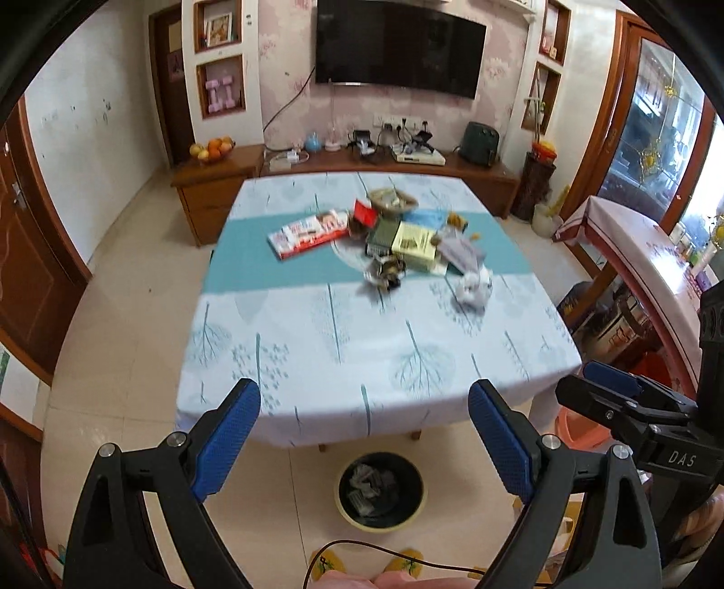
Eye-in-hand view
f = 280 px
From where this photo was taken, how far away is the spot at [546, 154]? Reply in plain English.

The camera is separated from the spot at [546, 154] by 1.445m.

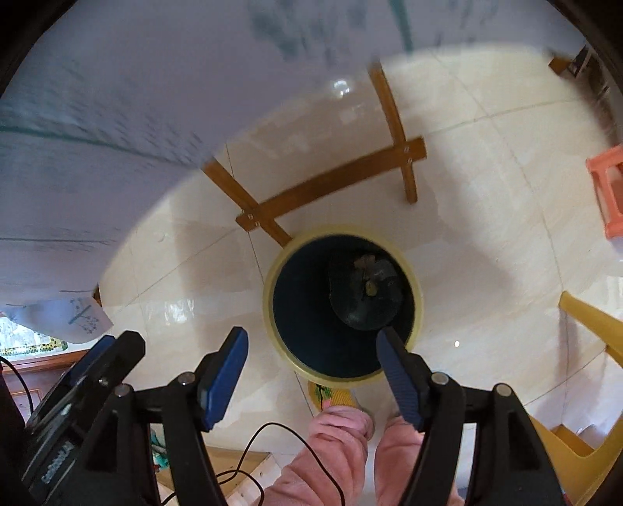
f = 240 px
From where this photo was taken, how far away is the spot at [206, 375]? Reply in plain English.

The camera is separated from the spot at [206, 375] by 0.079m.

